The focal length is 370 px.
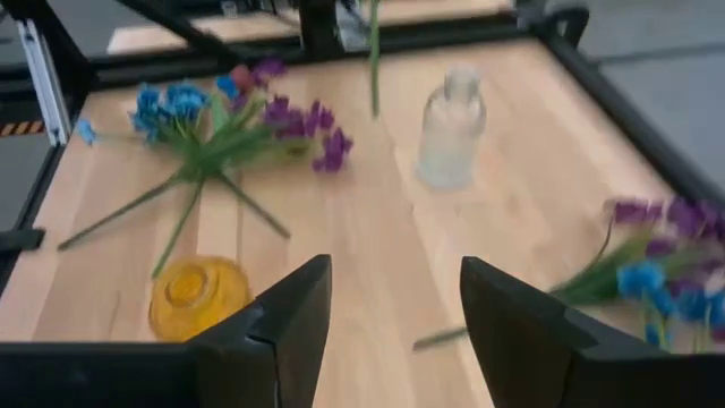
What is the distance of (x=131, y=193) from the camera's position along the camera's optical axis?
16.85 inches

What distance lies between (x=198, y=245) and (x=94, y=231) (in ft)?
0.40

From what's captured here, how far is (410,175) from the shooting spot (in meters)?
0.44

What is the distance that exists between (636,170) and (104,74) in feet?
2.44

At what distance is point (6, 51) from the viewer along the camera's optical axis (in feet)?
7.43

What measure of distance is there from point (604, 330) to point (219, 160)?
0.42 m

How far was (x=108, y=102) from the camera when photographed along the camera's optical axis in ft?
1.74

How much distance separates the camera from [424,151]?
409mm

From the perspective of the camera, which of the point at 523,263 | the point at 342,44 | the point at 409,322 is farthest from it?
the point at 342,44

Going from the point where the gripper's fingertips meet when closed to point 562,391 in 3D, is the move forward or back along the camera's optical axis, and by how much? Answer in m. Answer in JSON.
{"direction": "back", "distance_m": 0.048}

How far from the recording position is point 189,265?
0.26 metres

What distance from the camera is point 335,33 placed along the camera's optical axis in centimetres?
55.9

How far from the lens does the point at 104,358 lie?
34 millimetres

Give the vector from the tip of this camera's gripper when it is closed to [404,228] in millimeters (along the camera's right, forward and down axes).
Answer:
(33, 284, 6)

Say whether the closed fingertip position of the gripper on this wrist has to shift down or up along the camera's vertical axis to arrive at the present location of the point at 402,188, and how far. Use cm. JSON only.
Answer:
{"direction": "up", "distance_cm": 3.8}

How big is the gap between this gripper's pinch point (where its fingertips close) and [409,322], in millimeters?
242

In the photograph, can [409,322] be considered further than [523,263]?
No

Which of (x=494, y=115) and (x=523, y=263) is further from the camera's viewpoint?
(x=494, y=115)

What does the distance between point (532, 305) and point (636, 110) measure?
54.5cm

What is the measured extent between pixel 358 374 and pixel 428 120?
25.1 centimetres

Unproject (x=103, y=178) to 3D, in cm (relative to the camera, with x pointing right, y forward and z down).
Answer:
(-31.8, 44.3, -3.3)

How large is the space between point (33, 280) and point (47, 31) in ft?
1.08

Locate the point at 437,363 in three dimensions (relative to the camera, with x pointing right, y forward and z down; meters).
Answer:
(0.063, 0.311, 0.134)

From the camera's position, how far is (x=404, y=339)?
324 mm

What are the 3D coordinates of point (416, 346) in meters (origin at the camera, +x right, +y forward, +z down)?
(0.046, 0.321, 0.123)

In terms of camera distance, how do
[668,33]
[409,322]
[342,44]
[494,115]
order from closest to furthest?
[409,322] → [494,115] → [342,44] → [668,33]

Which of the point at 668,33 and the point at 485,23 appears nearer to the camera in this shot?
the point at 485,23
